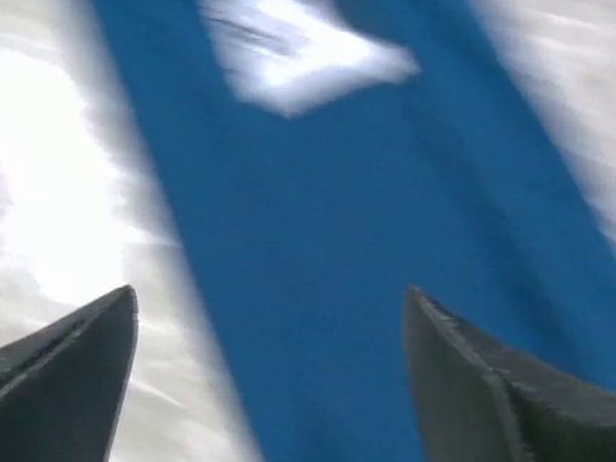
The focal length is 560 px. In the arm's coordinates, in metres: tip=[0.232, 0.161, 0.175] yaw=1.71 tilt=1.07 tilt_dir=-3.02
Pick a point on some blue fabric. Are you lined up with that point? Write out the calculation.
Blue fabric: pixel (431, 180)
Where the gripper would land if lowered vertically: (268, 323)
Offset right in the picture ≈ 0.095 m
Offset up in the picture ≈ 0.084 m
Picture right, in the arm's axes = (cos(yaw), sin(yaw)) = (cos(1.71), sin(1.71)) = (-0.139, 0.990)
Picture up, in the arm's axes = (-sin(yaw), cos(yaw)) = (-0.990, -0.139)
Move = offset right × picture right + offset up × picture up = 0.095 × (-0.139, 0.990) + 0.084 × (-0.990, -0.139) = (-0.096, 0.082) m
Goal = tip + move = (0.232, 0.161) + (-0.096, 0.082) = (0.136, 0.243) m
Distance to move = √((-0.096)² + 0.082²) = 0.126 m
Lined up (within 0.02 m)? 0.126 ≥ 0.02, so no
